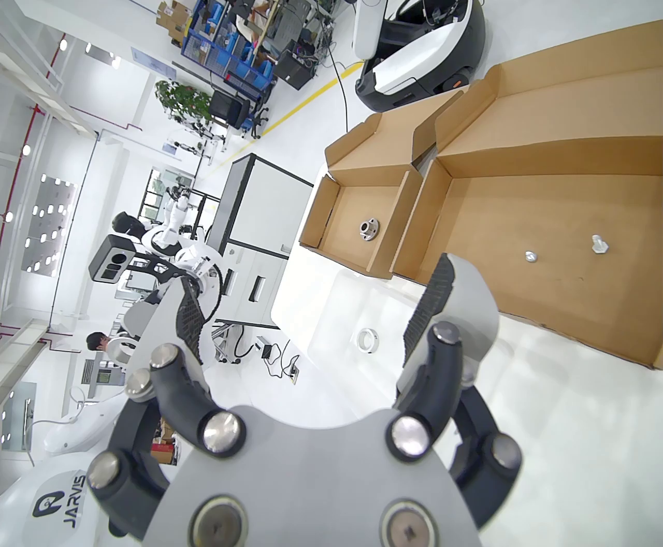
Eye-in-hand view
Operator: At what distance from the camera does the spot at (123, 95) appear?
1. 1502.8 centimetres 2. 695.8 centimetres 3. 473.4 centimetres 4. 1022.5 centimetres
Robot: 3. 473.4 centimetres
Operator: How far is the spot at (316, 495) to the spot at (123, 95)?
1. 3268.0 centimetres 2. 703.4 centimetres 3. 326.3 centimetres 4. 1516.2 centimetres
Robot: 2. 703.4 centimetres
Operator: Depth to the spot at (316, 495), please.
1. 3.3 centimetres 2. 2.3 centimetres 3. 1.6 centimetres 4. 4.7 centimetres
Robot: 4. 4.7 centimetres
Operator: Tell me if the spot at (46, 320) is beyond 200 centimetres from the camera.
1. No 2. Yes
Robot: 2. Yes
